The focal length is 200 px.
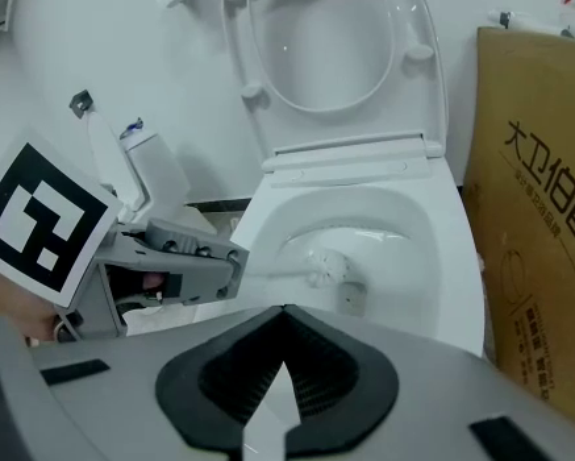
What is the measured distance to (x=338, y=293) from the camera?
0.501m

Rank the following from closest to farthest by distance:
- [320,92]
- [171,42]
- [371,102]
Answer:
[371,102]
[320,92]
[171,42]

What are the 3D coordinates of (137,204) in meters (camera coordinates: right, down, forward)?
(-0.615, -0.093, 0.692)

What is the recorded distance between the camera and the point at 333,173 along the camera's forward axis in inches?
14.13

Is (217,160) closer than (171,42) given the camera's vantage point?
No

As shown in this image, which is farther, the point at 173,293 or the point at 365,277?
the point at 365,277

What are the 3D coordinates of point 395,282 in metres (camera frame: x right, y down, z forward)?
(0.213, 0.106, 0.365)

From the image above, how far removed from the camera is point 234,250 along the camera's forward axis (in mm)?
197

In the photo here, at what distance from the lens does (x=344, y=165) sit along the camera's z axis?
1.175 ft

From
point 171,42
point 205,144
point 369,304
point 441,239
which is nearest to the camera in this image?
point 441,239

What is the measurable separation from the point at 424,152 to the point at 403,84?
0.398 feet

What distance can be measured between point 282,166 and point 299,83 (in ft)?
0.579

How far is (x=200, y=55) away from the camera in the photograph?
545 mm

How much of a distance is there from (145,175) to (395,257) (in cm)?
87.8

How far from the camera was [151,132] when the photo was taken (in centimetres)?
68.1

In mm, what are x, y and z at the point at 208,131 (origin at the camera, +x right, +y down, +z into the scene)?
(-366, -454, 807)

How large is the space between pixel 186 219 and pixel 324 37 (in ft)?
3.086

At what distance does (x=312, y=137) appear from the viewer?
373 mm

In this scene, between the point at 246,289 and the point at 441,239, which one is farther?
the point at 246,289

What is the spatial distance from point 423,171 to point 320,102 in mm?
235

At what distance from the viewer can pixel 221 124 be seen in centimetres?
76.4

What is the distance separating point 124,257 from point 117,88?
51.19 inches

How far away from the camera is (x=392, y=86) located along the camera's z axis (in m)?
0.256
